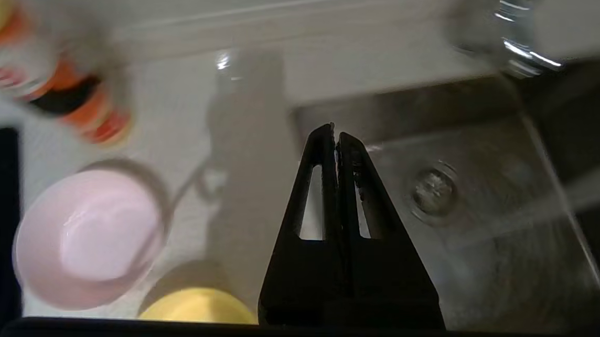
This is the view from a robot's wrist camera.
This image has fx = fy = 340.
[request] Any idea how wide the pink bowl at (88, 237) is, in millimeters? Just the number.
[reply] 112
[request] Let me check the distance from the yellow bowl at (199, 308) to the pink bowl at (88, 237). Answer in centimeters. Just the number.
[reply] 12.7
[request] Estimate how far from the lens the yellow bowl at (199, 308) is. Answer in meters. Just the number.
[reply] 0.309
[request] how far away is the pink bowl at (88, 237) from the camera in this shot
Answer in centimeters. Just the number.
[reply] 32.5
